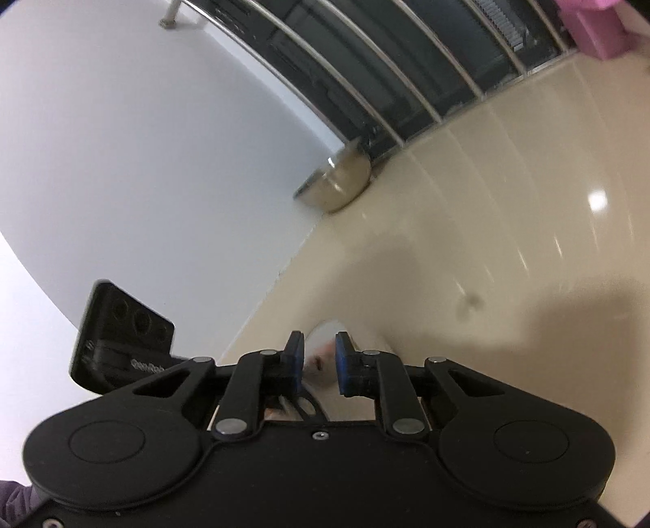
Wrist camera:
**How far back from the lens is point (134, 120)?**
Roughly 22.6 in.

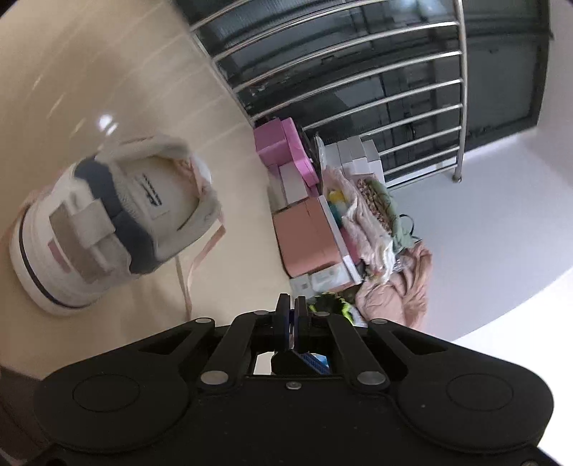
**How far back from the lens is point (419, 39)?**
Roughly 27.4 in.

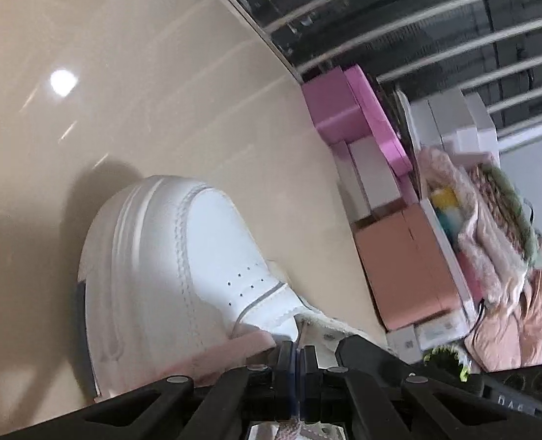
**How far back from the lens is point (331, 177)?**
Roughly 25.3 in.

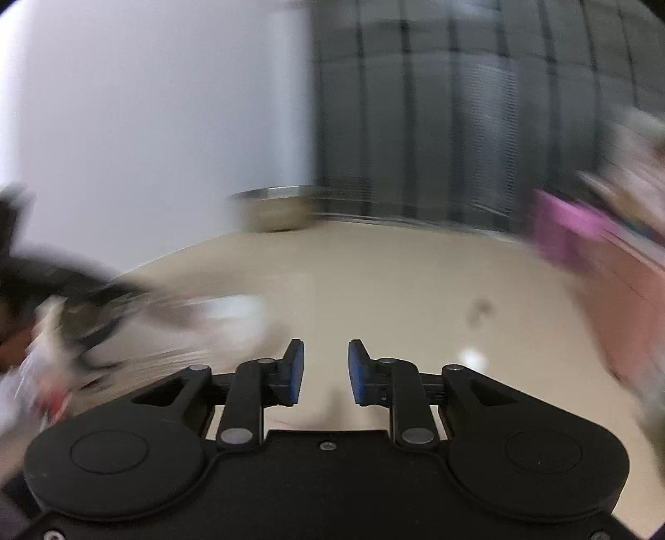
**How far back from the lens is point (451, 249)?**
Roughly 24.0 in.

